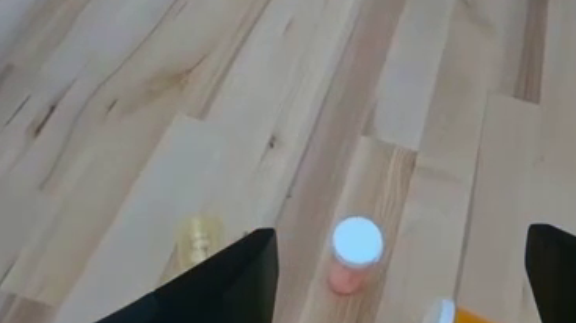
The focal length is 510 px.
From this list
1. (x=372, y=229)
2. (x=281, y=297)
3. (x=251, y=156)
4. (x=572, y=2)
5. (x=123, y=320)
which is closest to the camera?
(x=123, y=320)

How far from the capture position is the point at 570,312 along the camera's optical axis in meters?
0.082

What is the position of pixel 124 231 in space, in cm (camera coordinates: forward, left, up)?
(33.5, 10.1, -4.4)

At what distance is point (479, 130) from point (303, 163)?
14.0 centimetres

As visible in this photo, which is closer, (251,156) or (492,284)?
(492,284)

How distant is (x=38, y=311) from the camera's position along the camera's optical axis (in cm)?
30.8

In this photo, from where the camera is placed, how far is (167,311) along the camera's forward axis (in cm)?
7.1

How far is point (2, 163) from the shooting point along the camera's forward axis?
0.358m

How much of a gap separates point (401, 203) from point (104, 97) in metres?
0.227

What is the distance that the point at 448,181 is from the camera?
0.356 m

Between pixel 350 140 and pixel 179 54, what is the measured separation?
153 mm

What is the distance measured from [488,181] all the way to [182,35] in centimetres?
26.6

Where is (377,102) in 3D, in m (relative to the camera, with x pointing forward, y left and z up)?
(0.392, -0.071, 0.046)

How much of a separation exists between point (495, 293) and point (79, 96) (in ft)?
1.054

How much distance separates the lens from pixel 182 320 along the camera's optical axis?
2.67 inches

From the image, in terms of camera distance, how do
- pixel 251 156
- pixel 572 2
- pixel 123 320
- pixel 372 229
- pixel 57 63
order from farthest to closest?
pixel 572 2 > pixel 57 63 > pixel 251 156 > pixel 372 229 > pixel 123 320

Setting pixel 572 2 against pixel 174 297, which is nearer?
pixel 174 297

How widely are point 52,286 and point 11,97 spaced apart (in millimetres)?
150

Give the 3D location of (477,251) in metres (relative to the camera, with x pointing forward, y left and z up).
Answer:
(0.329, -0.128, -0.061)

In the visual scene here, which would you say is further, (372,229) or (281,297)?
(281,297)

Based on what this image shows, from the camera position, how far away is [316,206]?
345 millimetres

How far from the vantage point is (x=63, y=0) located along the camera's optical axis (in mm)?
440

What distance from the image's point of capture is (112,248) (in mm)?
328
